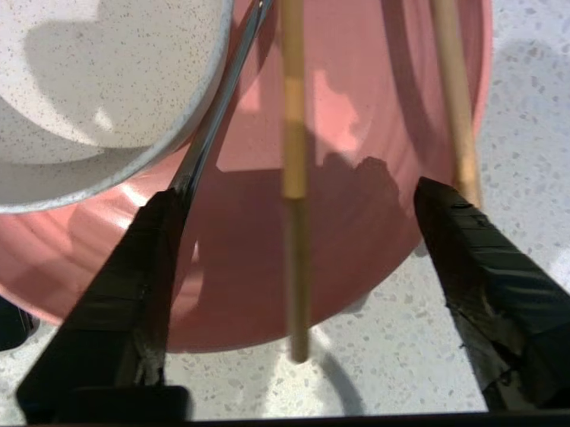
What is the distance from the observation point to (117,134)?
0.141 metres

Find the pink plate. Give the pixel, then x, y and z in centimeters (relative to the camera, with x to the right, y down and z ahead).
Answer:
[349, 226], at (2.4, 0.5, 15.2)

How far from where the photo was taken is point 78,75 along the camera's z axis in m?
0.137

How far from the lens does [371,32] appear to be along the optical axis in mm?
142

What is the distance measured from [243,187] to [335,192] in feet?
0.118

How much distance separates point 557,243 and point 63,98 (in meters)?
0.199

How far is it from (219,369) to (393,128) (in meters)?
0.120

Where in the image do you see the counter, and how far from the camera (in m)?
[557, 149], 0.155 m

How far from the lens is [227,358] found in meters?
0.161

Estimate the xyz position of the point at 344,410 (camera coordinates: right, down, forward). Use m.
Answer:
(0.024, 0.084, 0.166)

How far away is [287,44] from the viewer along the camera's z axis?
14.1cm

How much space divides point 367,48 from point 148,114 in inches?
3.31

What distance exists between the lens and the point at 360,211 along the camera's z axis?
0.151 metres

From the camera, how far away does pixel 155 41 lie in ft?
0.445

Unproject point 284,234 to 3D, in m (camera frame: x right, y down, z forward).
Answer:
(-0.001, 0.008, 0.155)

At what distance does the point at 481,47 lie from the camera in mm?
122
